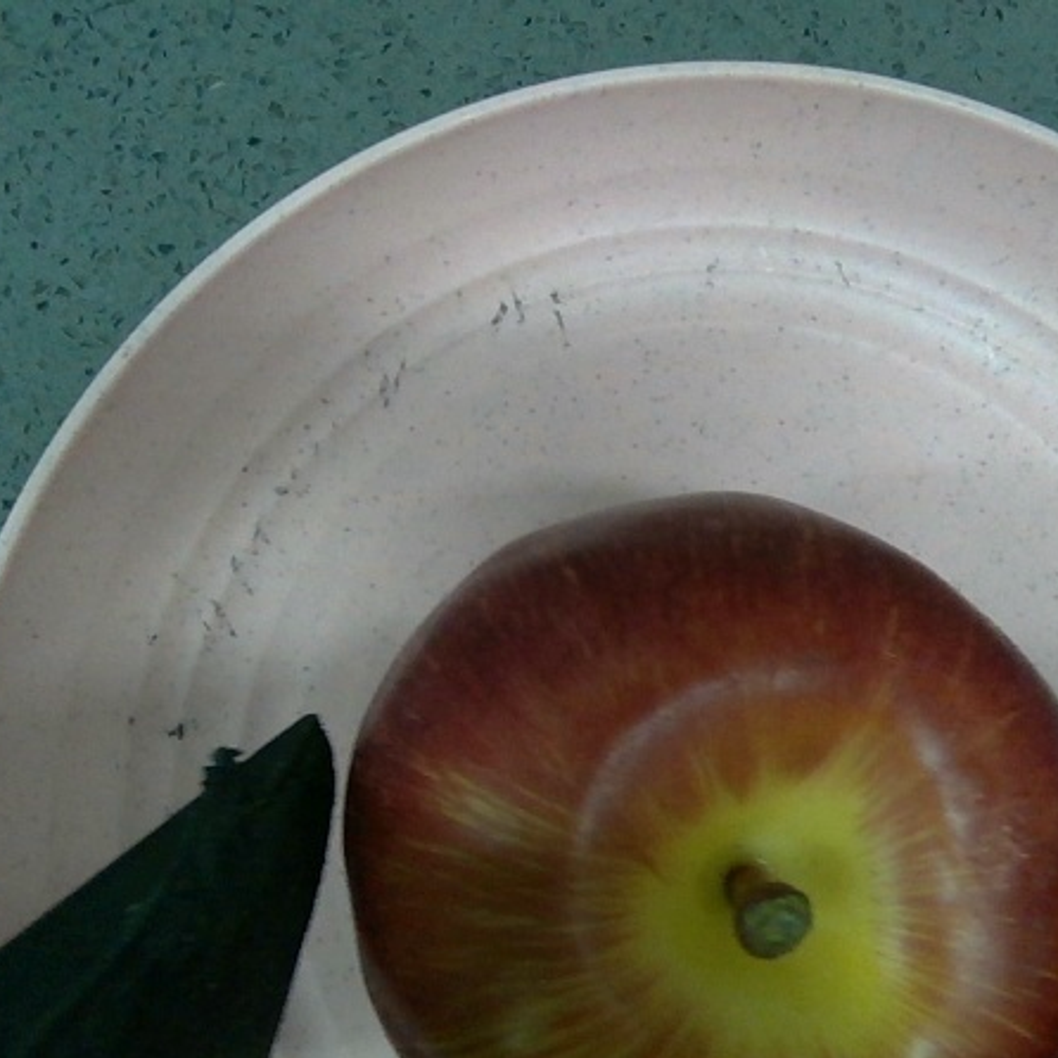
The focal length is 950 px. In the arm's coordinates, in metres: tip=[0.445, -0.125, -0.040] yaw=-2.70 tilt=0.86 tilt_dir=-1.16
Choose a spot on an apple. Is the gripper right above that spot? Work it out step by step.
Apple: pixel (727, 840)
Where the gripper would land: (708, 755)
Error right in the image ≈ -0.002 m
Error up in the image ≈ -0.010 m
Image right, in the arm's axes = (cos(yaw), sin(yaw)) = (cos(-2.70), sin(-2.70)) = (-0.904, -0.427)
Image up, in the arm's axes = (-sin(yaw), cos(yaw)) = (0.427, -0.904)
Move = error right × image right + error up × image up = -0.002 × (-0.904, -0.427) + (-0.010) × (0.427, -0.904) = (-0.002, 0.010) m
Goal = tip + move = (0.445, -0.125) + (-0.002, 0.010) = (0.443, -0.115) m
Distance to move = √((-0.002)² + 0.010²) = 0.010 m
Lined up (within 0.02 m)? 0.010 < 0.02, so yes
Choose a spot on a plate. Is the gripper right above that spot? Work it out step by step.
Plate: pixel (859, 297)
Where the gripper would land: (708, 755)
Error right in the image ≈ 0.034 m
Error up in the image ≈ 0.086 m
Image right, in the arm's axes = (cos(yaw), sin(yaw)) = (cos(-2.70), sin(-2.70)) = (-0.904, -0.427)
Image up, in the arm's axes = (-sin(yaw), cos(yaw)) = (0.427, -0.904)
Move = error right × image right + error up × image up = 0.034 × (-0.904, -0.427) + 0.086 × (0.427, -0.904) = (0.006, -0.092) m
Goal = tip + move = (0.445, -0.125) + (0.006, -0.092) = (0.451, -0.217) m
Distance to move = √(0.006² + (-0.092)²) = 0.092 m
Lined up (within 0.02 m)? 0.092 ≥ 0.02, so no
